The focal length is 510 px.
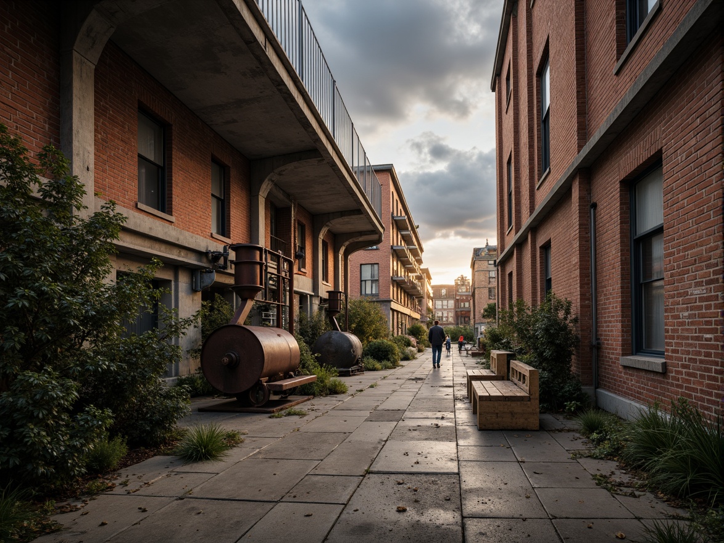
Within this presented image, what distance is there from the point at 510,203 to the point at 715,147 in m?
15.4

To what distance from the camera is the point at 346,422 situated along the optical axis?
7863 millimetres

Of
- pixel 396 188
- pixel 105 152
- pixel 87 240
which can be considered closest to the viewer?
pixel 87 240

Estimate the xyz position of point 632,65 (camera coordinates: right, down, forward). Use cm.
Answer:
(367, -280, 698)

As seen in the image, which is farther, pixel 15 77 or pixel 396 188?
pixel 396 188

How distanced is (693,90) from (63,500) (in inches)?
283

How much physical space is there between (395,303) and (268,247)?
24.7m

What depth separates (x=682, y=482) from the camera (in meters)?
4.12

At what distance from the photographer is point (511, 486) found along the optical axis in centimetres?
457

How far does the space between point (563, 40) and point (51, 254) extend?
10.2 meters

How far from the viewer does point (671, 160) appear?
592cm

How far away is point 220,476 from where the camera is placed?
5005 millimetres

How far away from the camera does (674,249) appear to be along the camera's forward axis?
5853mm

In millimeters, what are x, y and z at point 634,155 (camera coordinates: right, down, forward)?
(3723, -1582, 7021)

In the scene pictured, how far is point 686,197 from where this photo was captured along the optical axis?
5.58 metres

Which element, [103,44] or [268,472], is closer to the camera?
[268,472]

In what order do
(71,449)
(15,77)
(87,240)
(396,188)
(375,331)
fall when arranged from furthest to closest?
(396,188) → (375,331) → (15,77) → (87,240) → (71,449)

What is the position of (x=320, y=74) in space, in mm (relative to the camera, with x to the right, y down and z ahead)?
(-1090, -5201, 13548)

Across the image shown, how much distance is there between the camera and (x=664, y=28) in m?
5.97

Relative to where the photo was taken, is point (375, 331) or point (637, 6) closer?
point (637, 6)

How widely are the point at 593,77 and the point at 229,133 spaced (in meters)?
8.04

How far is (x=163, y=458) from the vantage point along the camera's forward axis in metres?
5.69

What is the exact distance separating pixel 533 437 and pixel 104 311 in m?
5.34
